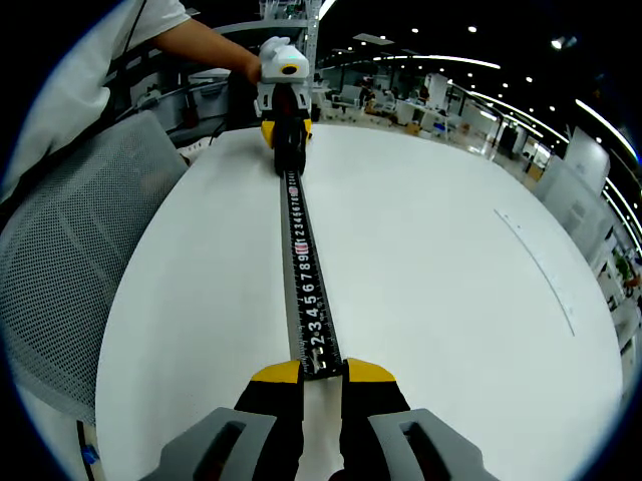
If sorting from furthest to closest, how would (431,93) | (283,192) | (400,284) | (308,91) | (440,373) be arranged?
(431,93) > (308,91) > (283,192) > (400,284) > (440,373)

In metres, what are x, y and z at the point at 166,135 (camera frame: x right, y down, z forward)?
(-0.298, -0.225, 0.271)

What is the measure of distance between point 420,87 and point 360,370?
6145 millimetres

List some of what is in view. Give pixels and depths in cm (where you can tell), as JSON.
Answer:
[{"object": "thin strip", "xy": [537, 263]}, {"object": "case", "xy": [289, 153], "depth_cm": 27.5}]

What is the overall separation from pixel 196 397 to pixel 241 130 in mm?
656

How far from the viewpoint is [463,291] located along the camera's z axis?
0.172 metres

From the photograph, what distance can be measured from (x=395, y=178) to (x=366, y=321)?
0.271 meters

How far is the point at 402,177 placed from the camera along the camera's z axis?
338mm

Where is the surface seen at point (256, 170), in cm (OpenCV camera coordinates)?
(-11.0, -13.7, 31.6)

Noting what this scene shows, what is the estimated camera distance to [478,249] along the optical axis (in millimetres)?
221

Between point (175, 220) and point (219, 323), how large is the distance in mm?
163

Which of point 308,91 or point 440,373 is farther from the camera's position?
point 308,91

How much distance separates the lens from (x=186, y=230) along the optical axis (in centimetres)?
20.4

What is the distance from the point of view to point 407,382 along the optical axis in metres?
0.116

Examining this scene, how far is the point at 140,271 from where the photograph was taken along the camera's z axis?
0.156 meters

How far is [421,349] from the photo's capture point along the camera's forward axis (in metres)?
0.133

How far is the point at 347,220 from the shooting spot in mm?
235

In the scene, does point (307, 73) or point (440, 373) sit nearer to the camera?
point (440, 373)
